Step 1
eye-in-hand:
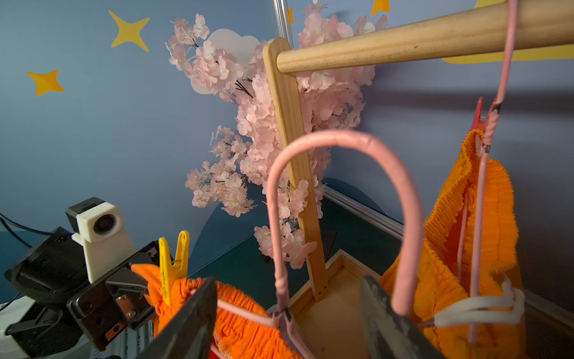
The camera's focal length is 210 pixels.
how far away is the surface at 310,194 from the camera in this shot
roughly 42.6 cm

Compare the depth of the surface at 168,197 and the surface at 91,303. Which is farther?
the surface at 168,197

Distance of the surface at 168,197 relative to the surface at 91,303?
roughly 49.1 cm

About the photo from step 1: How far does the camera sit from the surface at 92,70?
roughly 48.7 cm

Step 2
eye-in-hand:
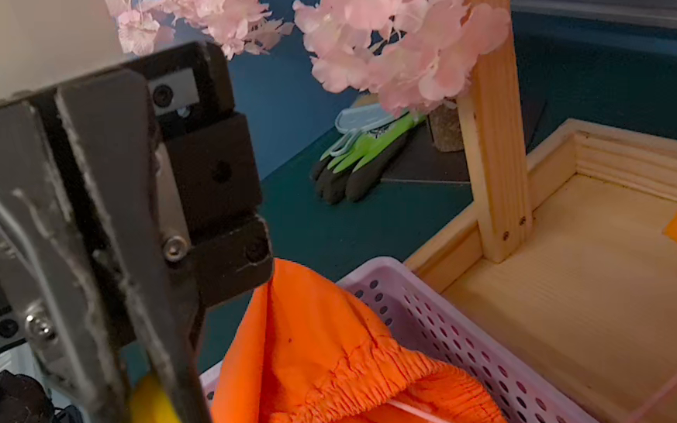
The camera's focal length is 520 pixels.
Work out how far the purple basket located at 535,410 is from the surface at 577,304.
roughly 14.8 cm

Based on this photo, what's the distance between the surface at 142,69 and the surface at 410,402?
roughly 29.9 cm

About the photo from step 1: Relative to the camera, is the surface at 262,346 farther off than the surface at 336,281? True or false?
false

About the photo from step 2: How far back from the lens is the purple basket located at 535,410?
roughly 36.1 cm

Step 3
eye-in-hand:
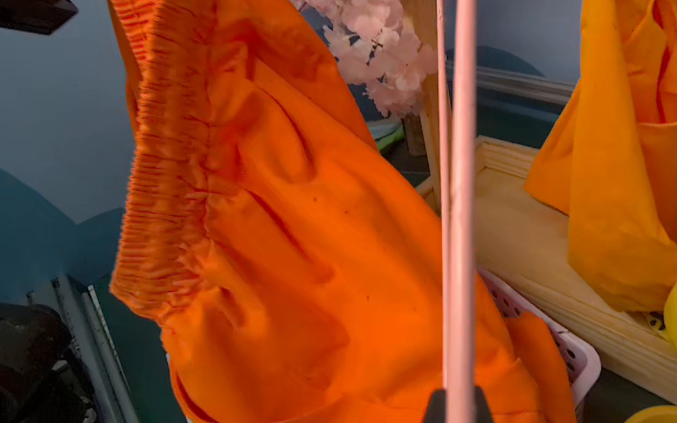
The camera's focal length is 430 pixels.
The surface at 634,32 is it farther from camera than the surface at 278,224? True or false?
false

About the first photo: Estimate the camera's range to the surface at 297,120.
roughly 36.5 cm

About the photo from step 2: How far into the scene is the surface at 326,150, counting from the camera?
roughly 76.2 cm

